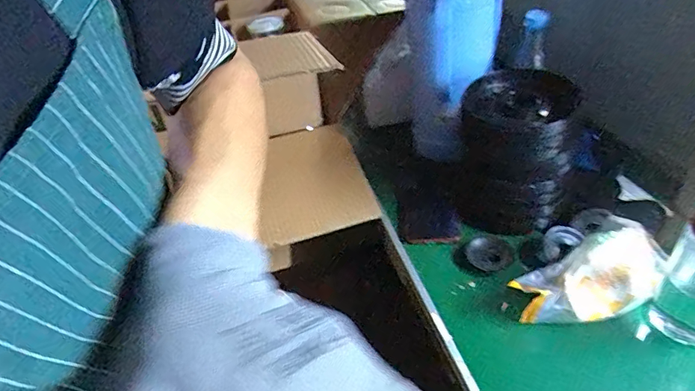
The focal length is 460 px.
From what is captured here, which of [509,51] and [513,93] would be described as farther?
[509,51]

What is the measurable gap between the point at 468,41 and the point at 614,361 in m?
0.443

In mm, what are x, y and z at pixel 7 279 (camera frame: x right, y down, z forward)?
(-123, 30, 165)

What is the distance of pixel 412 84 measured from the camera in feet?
2.531

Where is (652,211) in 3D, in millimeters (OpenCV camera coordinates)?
(429, 22, 638)

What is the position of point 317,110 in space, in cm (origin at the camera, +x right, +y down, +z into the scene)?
(-5.2, -14.9, 79.8)

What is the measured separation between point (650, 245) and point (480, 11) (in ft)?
1.200

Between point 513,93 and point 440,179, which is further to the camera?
point 440,179

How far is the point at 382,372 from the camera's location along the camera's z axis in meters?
0.204

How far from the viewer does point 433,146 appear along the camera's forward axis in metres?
0.793

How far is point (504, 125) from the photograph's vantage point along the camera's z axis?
642mm

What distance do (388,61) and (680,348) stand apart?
58.1cm

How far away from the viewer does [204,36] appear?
0.993 feet

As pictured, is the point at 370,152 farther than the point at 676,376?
Yes

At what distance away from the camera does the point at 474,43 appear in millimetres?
638

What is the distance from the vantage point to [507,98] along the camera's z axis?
60.4 centimetres

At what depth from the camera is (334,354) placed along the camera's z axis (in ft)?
0.626

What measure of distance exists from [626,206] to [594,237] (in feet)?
0.550

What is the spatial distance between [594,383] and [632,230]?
0.194 metres

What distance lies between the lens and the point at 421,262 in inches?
24.84

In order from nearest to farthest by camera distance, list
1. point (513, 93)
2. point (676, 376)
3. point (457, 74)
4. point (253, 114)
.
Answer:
point (253, 114), point (676, 376), point (513, 93), point (457, 74)

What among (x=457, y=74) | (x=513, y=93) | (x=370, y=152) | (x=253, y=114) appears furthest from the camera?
(x=370, y=152)

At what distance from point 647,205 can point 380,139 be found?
44.7 cm
